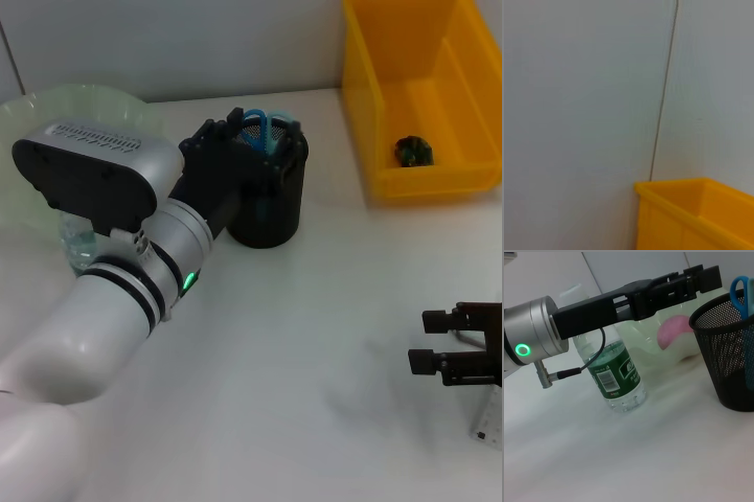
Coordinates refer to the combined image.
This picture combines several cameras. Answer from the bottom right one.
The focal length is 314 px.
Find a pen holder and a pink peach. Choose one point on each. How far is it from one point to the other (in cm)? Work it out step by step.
Pen holder: pixel (737, 361), depth ≈ 31.0 cm
Pink peach: pixel (674, 335), depth ≈ 47.0 cm
Difference across the image ≈ 5.6 cm
Depth difference = 47.0 − 31.0 = 16.0 cm
Straight-line distance = √(difference across the image² + depth difference²) = √(5.6² + 16.0²) = 17.0 cm
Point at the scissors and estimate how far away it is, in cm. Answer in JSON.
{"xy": [750, 299], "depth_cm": 31.9}
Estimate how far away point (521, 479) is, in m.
0.416
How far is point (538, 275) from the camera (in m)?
0.862
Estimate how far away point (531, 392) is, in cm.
67.2
